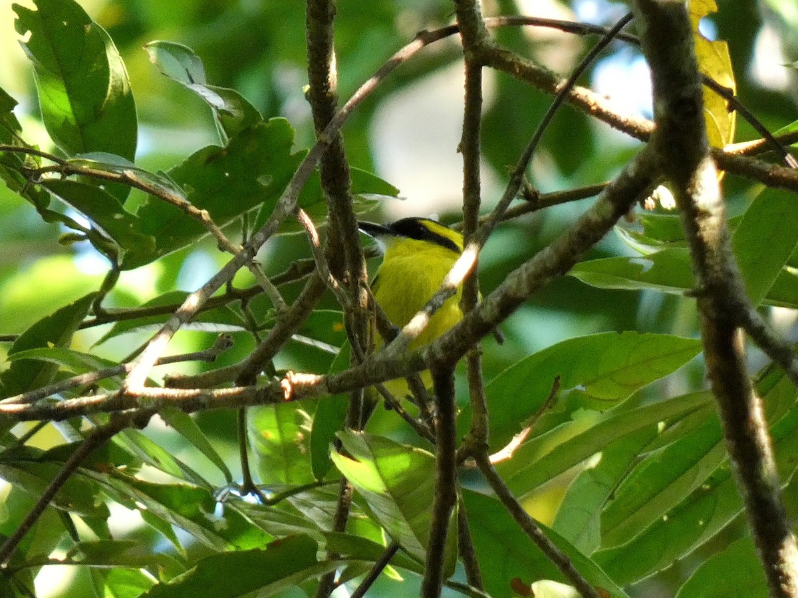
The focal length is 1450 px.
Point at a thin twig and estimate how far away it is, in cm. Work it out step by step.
Location: (541, 129)
Edges: (477, 240), (629, 12)
Apparent size = √((629 - 477)² + (240 - 12)²) = 274 px
Physical size ≈ 9.2 cm
Depth = focal length × physical size / apparent size = 1450 × 9.2 / 274 = 48.7 cm
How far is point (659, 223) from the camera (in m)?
0.559
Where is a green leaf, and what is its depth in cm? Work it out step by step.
Location: (575, 370)
Edges: (458, 420), (697, 341)
Apparent size = √((697 - 458)² + (420 - 341)²) = 252 px
Physical size ≈ 9.3 cm
Depth = focal length × physical size / apparent size = 1450 × 9.3 / 252 = 53.5 cm
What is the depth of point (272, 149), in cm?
55.1
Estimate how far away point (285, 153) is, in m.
0.551
